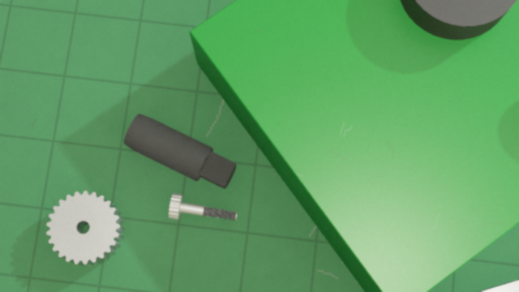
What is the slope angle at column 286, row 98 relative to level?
0 degrees
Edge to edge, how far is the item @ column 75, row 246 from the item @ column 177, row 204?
2.1 cm
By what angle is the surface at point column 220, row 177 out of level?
0 degrees
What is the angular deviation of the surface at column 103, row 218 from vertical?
90 degrees
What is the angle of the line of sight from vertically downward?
11 degrees
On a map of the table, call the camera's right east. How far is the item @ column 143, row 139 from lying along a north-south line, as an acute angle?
64 degrees
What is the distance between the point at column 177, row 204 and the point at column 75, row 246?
4.9 cm
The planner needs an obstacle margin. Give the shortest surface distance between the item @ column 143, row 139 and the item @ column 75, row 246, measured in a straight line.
2.5 cm
